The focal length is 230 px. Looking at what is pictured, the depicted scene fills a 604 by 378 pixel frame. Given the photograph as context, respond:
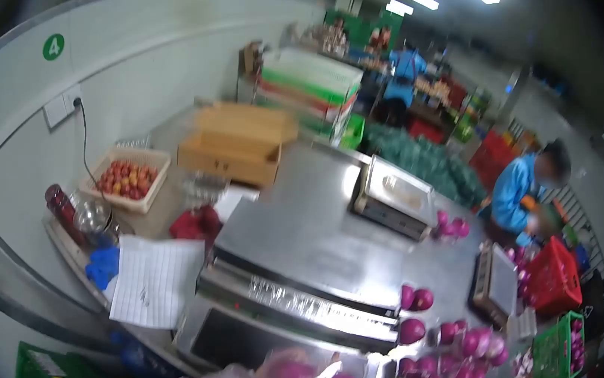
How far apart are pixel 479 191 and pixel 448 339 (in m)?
2.43

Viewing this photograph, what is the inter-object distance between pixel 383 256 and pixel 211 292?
18.00 inches

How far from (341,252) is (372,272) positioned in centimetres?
9.7

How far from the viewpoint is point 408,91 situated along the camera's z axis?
9.941ft

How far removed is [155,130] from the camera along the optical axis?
964mm

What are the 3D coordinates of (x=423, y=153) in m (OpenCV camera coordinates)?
(1.339, -0.397, 2.248)

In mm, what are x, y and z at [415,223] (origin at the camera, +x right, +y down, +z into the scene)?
(453, 136, 832)

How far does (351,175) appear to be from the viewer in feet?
3.61

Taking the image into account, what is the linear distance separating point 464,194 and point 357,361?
7.299ft

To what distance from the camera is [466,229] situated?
3.045 ft

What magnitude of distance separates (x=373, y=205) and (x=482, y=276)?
0.64m

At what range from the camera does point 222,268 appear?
471mm

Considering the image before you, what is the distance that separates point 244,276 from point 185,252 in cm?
26.1

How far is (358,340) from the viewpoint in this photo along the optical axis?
43.5 cm

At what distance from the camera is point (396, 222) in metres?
0.84

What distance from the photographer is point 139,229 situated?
59.3 cm

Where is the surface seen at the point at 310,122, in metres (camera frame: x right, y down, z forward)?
(0.055, -0.424, 1.423)

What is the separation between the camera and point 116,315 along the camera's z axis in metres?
0.39
